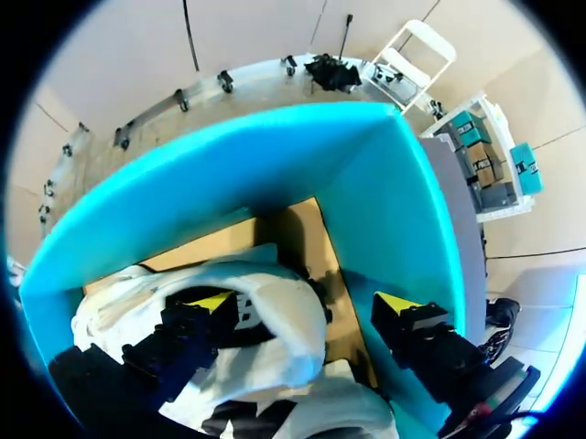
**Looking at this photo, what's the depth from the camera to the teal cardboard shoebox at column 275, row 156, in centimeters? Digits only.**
8

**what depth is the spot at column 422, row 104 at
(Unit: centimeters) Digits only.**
143

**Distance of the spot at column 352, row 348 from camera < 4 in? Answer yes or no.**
No

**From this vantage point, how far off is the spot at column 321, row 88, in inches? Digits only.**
45

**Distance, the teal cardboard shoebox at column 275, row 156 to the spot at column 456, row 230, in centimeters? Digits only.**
32

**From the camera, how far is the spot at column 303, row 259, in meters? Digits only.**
0.19

